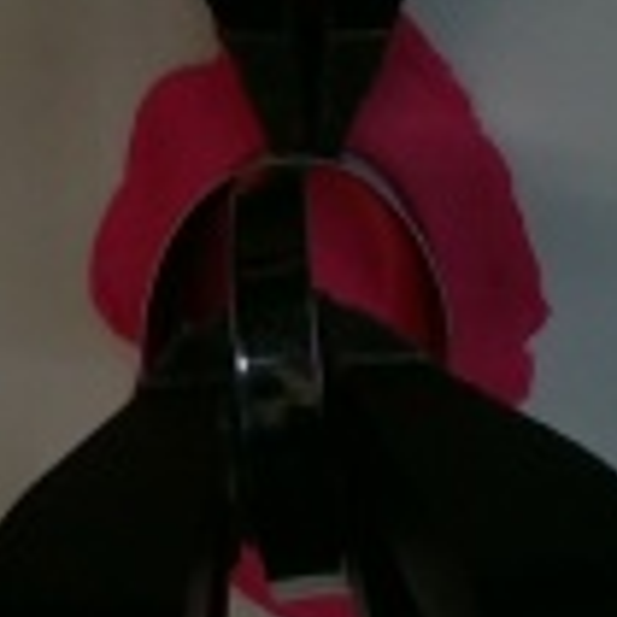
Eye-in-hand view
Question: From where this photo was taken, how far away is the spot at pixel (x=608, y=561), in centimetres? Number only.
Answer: 7.8

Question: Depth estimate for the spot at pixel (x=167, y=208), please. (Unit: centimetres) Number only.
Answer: 18.9

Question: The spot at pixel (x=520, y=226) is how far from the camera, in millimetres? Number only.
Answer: 188

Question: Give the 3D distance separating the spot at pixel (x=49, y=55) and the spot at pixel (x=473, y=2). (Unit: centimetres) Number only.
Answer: 8.8

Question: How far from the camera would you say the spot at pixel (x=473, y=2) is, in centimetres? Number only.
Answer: 18.5

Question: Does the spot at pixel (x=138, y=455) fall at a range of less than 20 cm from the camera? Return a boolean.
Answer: true

